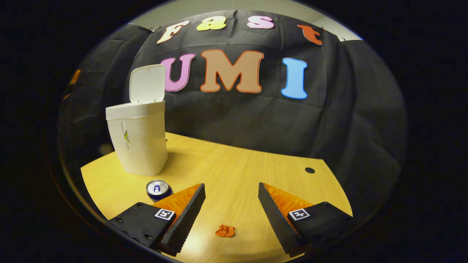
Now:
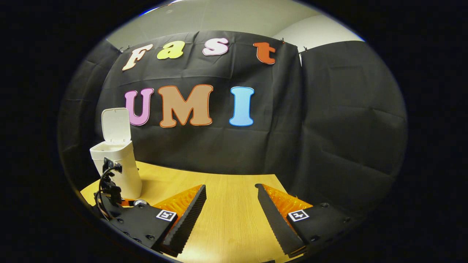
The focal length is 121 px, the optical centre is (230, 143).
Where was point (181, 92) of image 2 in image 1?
[227, 56]
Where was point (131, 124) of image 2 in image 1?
[166, 90]
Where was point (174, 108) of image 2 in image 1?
[219, 71]
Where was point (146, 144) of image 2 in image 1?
[181, 112]
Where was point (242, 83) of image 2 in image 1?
[294, 56]
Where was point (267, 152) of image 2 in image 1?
[318, 133]
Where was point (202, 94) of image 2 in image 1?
[252, 60]
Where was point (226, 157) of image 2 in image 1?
[274, 133]
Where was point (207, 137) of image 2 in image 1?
[254, 107]
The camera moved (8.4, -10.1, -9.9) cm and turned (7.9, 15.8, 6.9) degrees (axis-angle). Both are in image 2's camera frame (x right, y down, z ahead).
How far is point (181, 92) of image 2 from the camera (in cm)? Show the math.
Same point in image 1: (227, 56)
Lens distortion: too large to triangulate
Depth by eye ≈ 68.3 cm
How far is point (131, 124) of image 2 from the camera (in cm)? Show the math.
Same point in image 1: (166, 90)
Lens distortion: too large to triangulate
Depth by eye ≈ 67.6 cm
